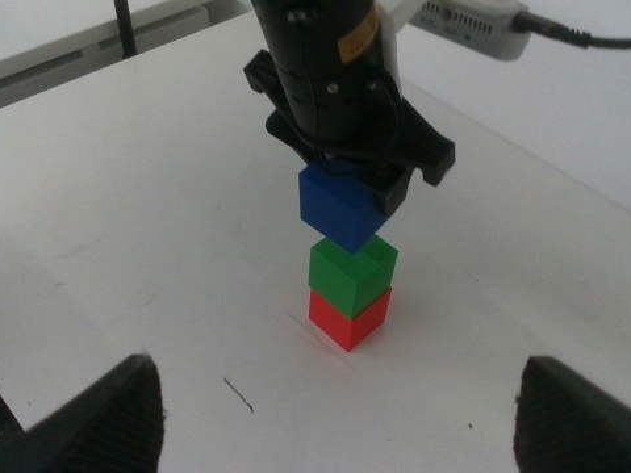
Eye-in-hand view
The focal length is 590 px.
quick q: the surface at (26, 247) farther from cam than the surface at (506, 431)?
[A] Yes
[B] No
[A]
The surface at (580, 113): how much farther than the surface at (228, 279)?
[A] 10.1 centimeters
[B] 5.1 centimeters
[A]
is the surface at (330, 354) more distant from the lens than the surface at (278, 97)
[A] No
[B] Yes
[B]
